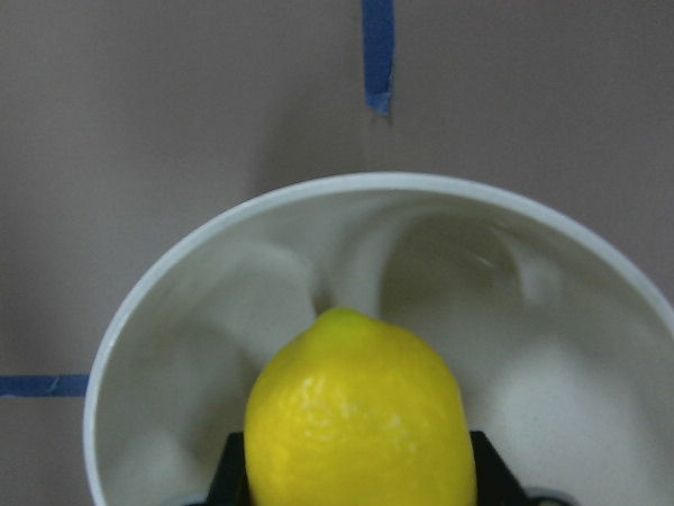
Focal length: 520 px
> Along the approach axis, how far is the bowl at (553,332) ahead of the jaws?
2.1 cm
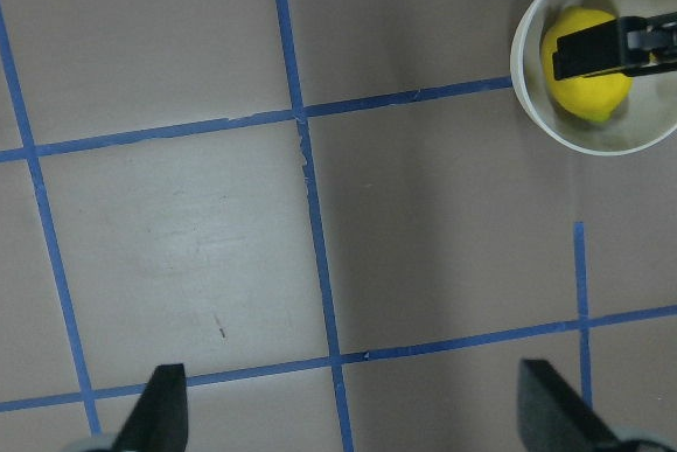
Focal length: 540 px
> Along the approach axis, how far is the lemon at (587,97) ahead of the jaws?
27.6 cm
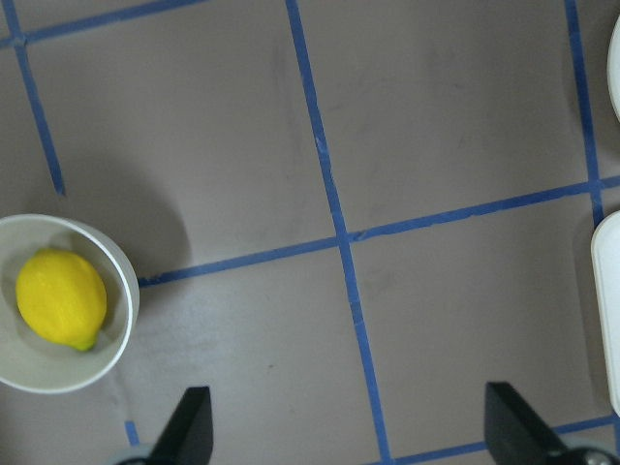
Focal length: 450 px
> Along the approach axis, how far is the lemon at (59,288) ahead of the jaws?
21.2 cm
